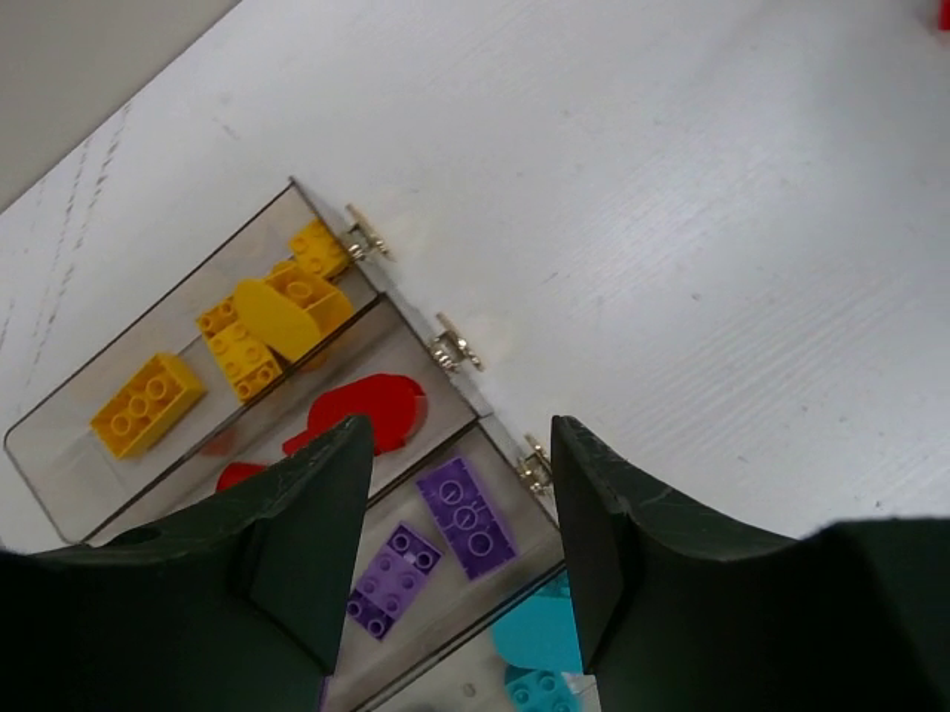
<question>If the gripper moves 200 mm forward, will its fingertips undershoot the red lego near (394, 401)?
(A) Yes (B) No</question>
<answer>(B) No</answer>
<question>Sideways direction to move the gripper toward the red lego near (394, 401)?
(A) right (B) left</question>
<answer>(B) left</answer>
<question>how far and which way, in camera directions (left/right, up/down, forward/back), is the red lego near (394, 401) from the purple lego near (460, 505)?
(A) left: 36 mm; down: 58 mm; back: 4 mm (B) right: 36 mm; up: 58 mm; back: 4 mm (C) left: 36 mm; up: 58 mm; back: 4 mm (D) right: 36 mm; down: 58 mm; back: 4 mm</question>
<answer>(C) left: 36 mm; up: 58 mm; back: 4 mm</answer>
